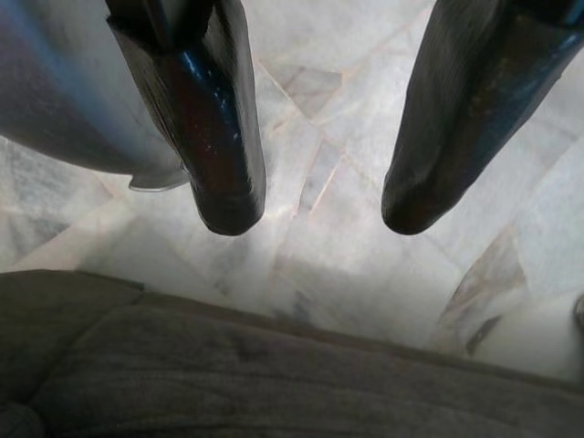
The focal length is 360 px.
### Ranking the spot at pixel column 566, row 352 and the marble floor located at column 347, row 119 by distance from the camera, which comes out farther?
The spot at pixel column 566, row 352

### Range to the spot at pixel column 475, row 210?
67.6 centimeters

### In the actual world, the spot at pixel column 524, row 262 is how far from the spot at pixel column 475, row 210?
14.9 centimeters

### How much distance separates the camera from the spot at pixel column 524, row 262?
69.8 centimeters

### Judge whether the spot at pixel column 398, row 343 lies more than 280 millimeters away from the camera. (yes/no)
Yes

